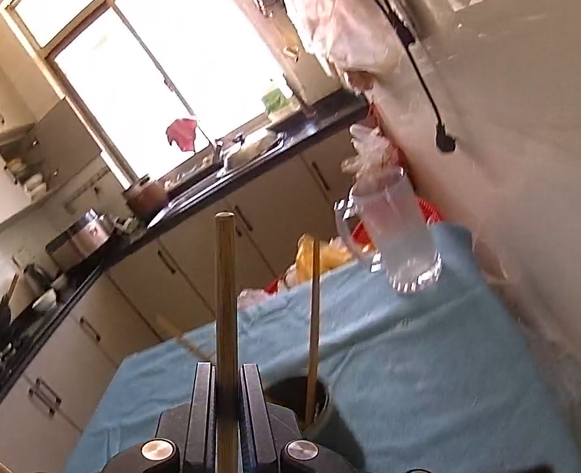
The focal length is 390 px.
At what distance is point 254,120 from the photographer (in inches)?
80.69

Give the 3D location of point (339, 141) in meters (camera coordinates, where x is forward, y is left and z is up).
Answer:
(1.484, -0.203, 0.375)

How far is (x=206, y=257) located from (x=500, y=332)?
1466 millimetres

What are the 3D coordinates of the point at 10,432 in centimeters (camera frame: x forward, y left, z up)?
(86.8, 88.1, -62.5)

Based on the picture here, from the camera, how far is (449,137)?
2.095 feet

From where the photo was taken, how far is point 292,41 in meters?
1.711

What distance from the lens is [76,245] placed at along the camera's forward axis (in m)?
1.647

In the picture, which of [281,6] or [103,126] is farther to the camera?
[103,126]

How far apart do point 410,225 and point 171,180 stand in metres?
1.962

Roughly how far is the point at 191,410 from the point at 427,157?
99.3 cm

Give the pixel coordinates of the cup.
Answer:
(318, 405)

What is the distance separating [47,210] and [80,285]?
1011 millimetres

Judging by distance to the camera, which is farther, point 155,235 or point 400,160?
point 155,235

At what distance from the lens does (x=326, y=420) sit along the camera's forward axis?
276 millimetres

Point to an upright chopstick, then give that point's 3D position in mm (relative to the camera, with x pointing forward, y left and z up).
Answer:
(226, 292), at (109, 19, -16)

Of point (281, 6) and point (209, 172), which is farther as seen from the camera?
point (209, 172)

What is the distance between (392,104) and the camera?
1020 millimetres

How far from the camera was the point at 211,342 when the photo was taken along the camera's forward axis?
0.657 m

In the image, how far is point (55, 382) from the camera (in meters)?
1.150
